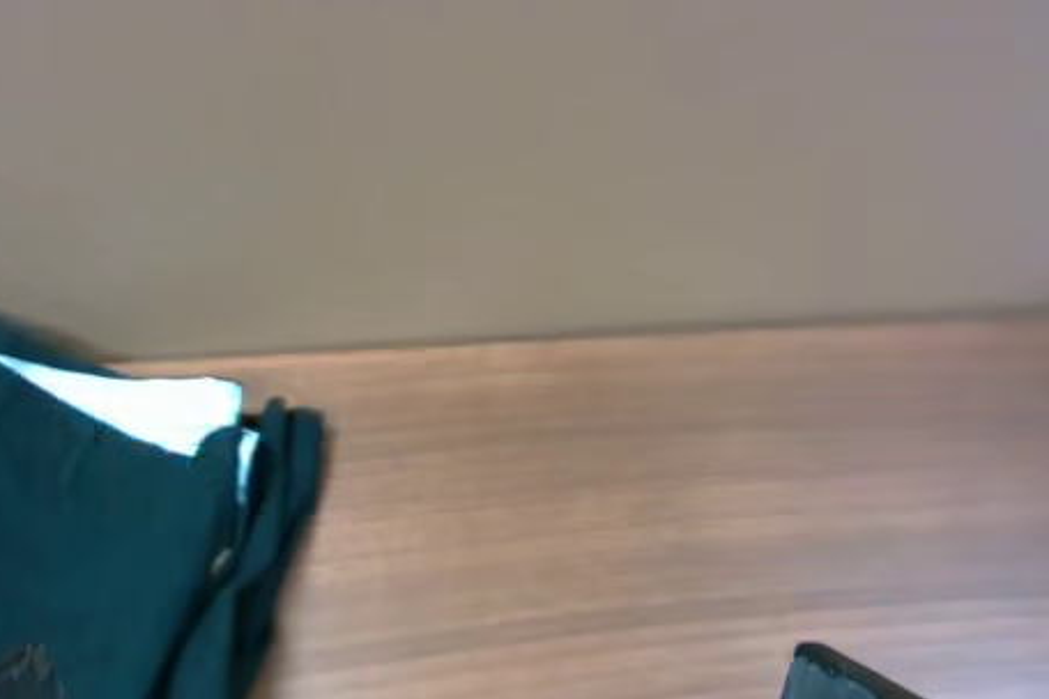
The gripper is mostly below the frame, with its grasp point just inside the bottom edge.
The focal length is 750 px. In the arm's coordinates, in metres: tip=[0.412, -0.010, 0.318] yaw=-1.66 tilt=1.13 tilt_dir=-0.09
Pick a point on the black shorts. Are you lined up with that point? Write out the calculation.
Black shorts: pixel (35, 573)
Where the gripper would land if it went straight down: below the picture
Gap right in the picture ≈ -0.221 m
Gap up in the picture ≈ 0.157 m
Picture right, in the arm's axes = (cos(yaw), sin(yaw)) = (cos(-1.66), sin(-1.66)) = (-0.089, -0.996)
Picture up, in the arm's axes = (-sin(yaw), cos(yaw)) = (0.996, -0.089)
Move = gap right · picture right + gap up · picture up = -0.221 · (-0.089, -0.996) + 0.157 · (0.996, -0.089) = (0.176, 0.206) m
Goal = tip + move = (0.412, -0.010) + (0.176, 0.206) = (0.588, 0.196) m
Length of the move = √(0.176² + 0.206²) = 0.271 m
Lined up (within 0.02 m)? 0.271 ≥ 0.02, so no
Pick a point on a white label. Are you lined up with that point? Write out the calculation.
White label: pixel (139, 403)
Where the gripper would land if it went straight down: below the picture
Gap right in the picture ≈ -0.188 m
Gap up in the picture ≈ 0.274 m
Picture right, in the arm's axes = (cos(yaw), sin(yaw)) = (cos(-1.66), sin(-1.66)) = (-0.089, -0.996)
Picture up, in the arm's axes = (-sin(yaw), cos(yaw)) = (0.996, -0.089)
Move = gap right · picture right + gap up · picture up = -0.188 · (-0.089, -0.996) + 0.274 · (0.996, -0.089) = (0.290, 0.163) m
Goal = tip + move = (0.412, -0.010) + (0.290, 0.163) = (0.702, 0.153) m
Length of the move = √(0.290² + 0.163²) = 0.333 m
Lined up (within 0.02 m)? 0.333 ≥ 0.02, so no
